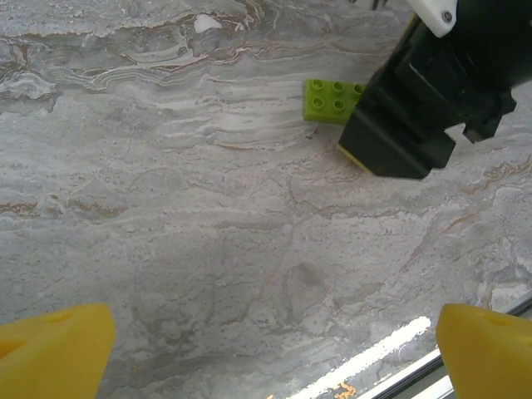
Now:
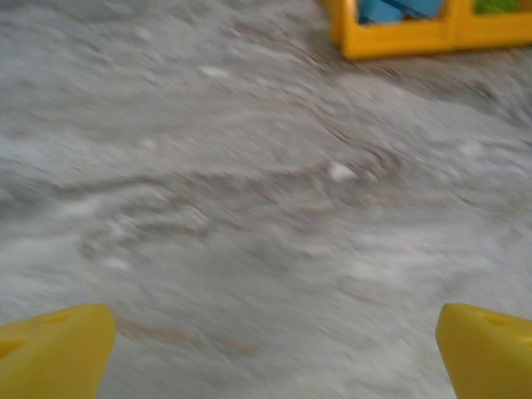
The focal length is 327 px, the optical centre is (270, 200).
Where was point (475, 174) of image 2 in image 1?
[348, 20]
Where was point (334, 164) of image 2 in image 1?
[199, 16]
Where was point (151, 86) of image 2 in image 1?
out of view
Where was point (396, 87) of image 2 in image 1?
out of view
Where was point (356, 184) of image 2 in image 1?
[223, 36]
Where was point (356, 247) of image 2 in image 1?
[224, 99]
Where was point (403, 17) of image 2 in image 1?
out of view
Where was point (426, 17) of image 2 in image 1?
out of view
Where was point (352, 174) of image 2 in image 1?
[219, 26]
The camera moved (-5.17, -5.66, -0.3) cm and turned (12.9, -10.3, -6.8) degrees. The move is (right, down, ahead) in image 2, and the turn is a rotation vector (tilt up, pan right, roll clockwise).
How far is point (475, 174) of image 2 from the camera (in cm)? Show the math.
In image 1: (348, 20)
Lens distortion: small
With the camera's turn undone = (348, 20) rotated by (-12.9, 10.3, 6.8) degrees = (420, 112)
Shift in y = 112 - 174 = -62 px
Pixels from centre = 112 - 200 = -88 px
Depth = (focal length * move down - pixels from centre * move ahead) / shift = (327 * (-5.66) - (-88) * (-0.3)) / (-62) = (-1850.82 - 26.4) / (-62) = -1877.22 / (-62) = 30.3 cm
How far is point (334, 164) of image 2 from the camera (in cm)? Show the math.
In image 1: (199, 16)
Lens distortion: small
With the camera's turn undone = (199, 16) rotated by (-12.9, 10.3, 6.8) degrees = (278, 103)
Shift in y = 103 - 164 = -61 px
Pixels from centre = 103 - 200 = -97 px
Depth = (focal length * move down - pixels from centre * move ahead) / shift = (327 * (-5.66) - (-97) * (-0.3)) / (-61) = (-1850.82 - 29.1) / (-61) = -1879.92 / (-61) = 30.8 cm
